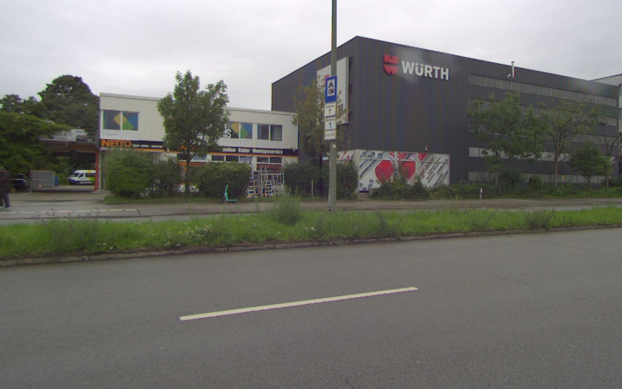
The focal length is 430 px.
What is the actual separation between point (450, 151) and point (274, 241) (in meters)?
33.7

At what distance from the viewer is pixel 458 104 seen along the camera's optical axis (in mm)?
39184

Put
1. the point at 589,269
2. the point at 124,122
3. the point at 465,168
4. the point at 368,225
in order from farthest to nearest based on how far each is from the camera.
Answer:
1. the point at 465,168
2. the point at 124,122
3. the point at 368,225
4. the point at 589,269

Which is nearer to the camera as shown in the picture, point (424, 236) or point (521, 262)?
point (521, 262)

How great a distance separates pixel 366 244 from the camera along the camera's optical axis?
8681 millimetres

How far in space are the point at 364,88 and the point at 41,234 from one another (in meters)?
30.5

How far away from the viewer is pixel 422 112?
37.4 m

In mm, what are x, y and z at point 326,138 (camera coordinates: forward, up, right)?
(28741, 3589, 1070)

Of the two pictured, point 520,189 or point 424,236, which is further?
point 520,189

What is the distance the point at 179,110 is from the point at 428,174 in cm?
2276

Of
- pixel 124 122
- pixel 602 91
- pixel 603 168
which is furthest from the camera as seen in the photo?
pixel 602 91

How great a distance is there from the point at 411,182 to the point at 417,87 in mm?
9419

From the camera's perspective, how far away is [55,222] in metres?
7.18

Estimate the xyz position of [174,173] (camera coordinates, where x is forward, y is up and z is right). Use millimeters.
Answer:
(25071, 1192, -7929)

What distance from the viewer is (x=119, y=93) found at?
3542 cm

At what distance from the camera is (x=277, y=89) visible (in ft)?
161

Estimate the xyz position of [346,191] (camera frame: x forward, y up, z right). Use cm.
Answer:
(2973, 21, 249)

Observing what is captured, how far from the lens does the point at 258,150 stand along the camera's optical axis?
42564mm

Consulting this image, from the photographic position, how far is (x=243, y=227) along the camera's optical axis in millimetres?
8419

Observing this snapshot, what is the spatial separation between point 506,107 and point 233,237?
3240 centimetres

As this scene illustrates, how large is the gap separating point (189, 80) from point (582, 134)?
144ft

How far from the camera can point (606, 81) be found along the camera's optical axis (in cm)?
5813

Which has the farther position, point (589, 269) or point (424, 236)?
point (424, 236)
